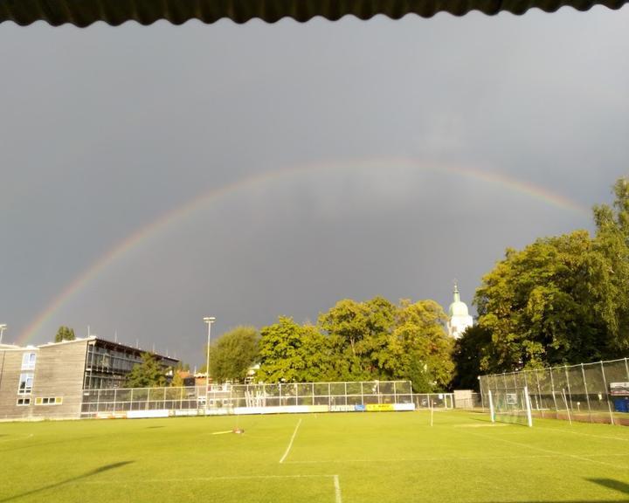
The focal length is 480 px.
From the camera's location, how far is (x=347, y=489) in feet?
34.4

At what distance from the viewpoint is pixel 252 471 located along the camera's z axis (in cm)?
1345

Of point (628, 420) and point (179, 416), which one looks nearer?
point (628, 420)

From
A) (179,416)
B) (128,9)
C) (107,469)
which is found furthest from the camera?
(179,416)

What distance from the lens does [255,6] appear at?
2623mm

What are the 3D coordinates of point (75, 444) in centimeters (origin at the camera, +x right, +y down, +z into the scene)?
(-1173, 950, 2373)

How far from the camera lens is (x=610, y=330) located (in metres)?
38.0

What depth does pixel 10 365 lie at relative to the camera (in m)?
63.1

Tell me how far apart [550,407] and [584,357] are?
44.0 feet

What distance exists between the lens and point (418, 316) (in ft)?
225

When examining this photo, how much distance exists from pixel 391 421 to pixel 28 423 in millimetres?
43498

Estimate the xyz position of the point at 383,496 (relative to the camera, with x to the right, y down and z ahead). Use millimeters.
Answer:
(1388, 4898, 9664)

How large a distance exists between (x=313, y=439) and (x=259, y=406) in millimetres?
35892

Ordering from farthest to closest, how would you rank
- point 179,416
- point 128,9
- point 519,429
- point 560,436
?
1. point 179,416
2. point 519,429
3. point 560,436
4. point 128,9

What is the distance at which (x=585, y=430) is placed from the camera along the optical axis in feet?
74.5

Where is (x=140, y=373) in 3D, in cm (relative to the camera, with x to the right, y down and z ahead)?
(-2848, 1991, 7900)

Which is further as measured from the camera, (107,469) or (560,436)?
(560,436)

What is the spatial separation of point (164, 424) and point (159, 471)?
29522 millimetres

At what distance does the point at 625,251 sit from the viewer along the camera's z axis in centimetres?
3712

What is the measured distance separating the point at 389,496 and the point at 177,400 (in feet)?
171

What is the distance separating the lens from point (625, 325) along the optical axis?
3719 centimetres

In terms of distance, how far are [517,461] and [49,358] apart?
64564mm
